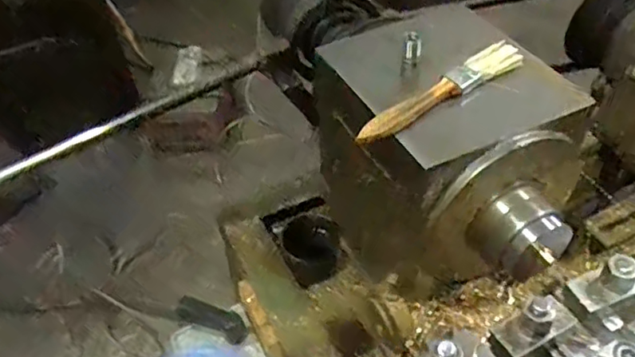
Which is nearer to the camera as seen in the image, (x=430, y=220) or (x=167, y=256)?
(x=430, y=220)

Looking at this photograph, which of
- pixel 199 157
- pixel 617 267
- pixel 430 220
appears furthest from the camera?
pixel 199 157

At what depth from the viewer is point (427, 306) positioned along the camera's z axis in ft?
1.69

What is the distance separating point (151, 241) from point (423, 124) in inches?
55.06

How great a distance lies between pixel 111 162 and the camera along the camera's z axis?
1.76m

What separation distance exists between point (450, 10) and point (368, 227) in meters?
0.21

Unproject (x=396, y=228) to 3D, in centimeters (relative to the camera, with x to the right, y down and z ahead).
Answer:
(6.6, 4.2, 48.8)

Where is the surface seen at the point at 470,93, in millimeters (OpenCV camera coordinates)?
(119, -66, 455)

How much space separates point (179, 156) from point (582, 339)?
1.62 meters

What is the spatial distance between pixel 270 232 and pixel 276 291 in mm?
94

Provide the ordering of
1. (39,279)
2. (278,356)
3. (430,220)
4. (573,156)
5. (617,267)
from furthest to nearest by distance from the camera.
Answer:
(39,279)
(278,356)
(573,156)
(430,220)
(617,267)

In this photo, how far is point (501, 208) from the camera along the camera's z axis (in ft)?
1.45

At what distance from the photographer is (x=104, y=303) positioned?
155.5 cm

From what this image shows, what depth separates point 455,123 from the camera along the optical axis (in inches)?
17.57

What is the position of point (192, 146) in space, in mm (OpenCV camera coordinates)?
(-403, -103, 1898)

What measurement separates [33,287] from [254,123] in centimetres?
82.4

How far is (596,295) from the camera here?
0.40m

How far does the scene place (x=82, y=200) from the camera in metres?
1.74

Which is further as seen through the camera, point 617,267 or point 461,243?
point 461,243

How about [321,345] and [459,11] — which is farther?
[321,345]

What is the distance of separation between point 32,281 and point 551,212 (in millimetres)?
1582

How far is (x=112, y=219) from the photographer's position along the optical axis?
1.80m

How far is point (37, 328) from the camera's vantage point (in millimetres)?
1488
